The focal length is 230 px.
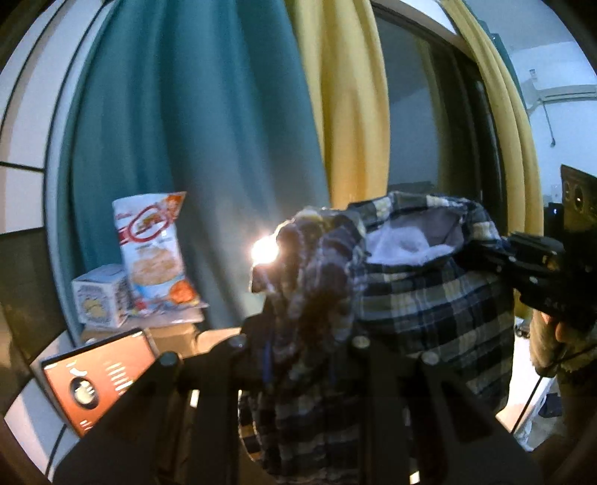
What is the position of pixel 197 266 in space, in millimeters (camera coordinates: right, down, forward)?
(-247, 59, 534)

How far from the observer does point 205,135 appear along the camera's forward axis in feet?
1.46

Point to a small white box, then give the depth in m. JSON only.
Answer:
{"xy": [100, 294], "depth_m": 0.324}

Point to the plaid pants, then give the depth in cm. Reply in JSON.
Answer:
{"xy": [421, 298], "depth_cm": 12.8}

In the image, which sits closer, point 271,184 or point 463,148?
point 271,184

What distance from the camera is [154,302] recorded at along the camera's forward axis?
0.42 metres

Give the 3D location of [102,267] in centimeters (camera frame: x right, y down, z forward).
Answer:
(-46.8, 6.1, 40.5)

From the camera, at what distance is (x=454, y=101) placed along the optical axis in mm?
949

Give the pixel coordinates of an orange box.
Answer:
(96, 377)

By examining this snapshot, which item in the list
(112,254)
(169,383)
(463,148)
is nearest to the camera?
(169,383)

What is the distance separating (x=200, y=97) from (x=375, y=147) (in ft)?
1.47

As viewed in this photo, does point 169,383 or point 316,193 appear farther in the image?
point 316,193

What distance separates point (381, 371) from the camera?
6.1cm

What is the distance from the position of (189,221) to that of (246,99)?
319mm

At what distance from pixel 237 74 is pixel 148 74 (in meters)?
0.23

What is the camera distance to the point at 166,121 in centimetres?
42.4

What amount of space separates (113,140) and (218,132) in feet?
0.88

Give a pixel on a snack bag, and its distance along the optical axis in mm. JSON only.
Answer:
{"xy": [152, 253], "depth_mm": 427}

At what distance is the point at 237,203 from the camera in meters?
0.50

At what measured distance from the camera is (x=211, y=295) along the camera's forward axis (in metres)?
0.56

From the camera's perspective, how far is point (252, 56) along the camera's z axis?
0.42 m
